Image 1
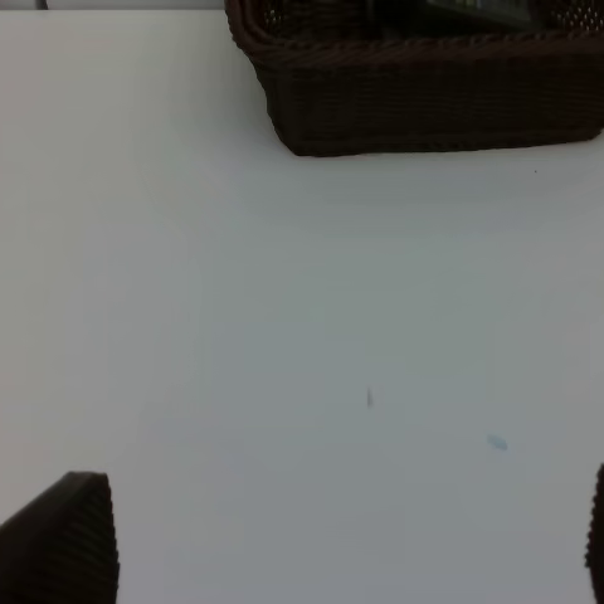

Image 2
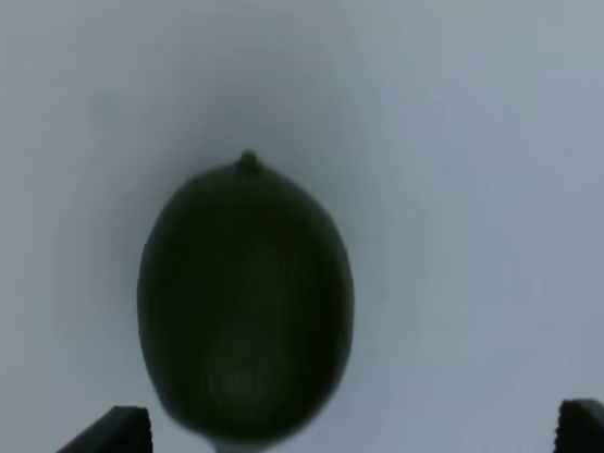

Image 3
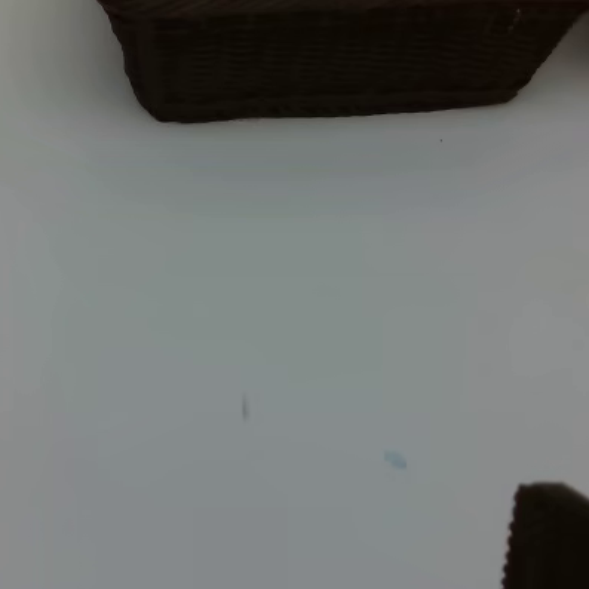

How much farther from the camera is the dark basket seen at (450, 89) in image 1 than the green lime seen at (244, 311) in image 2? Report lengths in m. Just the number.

0.337

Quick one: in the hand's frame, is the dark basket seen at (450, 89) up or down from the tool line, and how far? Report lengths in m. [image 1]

up 0.011

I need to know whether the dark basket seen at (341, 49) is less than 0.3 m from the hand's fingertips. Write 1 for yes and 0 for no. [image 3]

0

